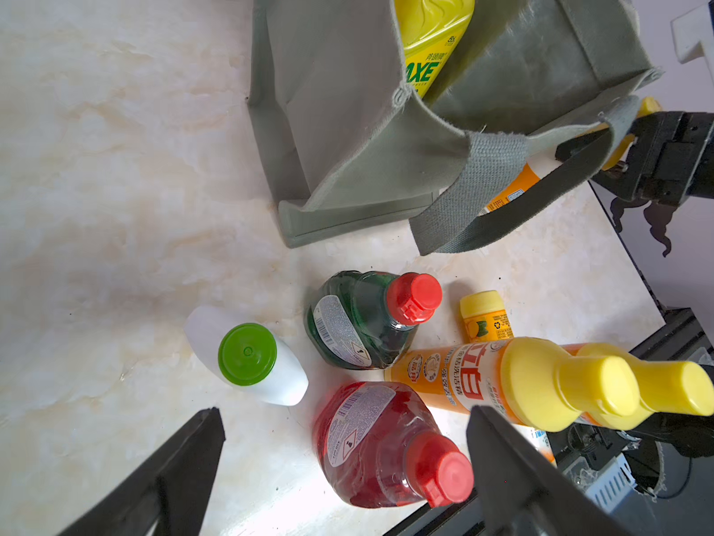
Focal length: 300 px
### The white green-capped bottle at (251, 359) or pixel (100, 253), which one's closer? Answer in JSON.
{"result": "white green-capped bottle at (251, 359)"}

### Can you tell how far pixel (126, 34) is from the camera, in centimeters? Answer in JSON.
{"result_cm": 36.3}

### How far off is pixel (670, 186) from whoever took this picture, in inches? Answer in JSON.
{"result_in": 10.0}

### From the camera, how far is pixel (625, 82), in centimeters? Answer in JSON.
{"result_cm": 22.5}

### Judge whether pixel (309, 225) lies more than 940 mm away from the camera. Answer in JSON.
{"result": false}

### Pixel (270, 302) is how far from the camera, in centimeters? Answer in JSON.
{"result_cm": 34.1}

